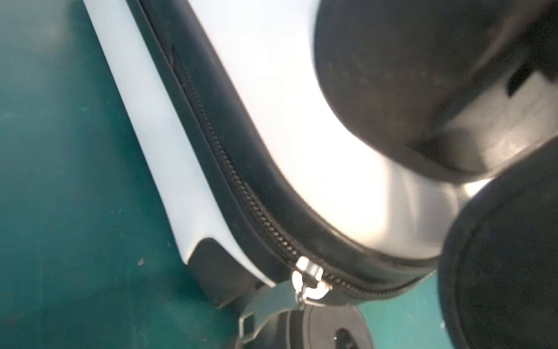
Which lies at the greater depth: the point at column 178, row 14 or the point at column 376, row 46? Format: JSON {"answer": "point at column 178, row 14"}
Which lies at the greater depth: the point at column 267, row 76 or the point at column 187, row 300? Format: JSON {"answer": "point at column 187, row 300"}
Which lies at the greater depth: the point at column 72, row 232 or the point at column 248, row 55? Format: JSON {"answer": "point at column 72, row 232"}
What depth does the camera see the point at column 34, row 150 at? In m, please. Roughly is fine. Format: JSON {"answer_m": 0.16}
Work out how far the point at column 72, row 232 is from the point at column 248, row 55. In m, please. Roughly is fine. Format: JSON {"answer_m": 0.13}
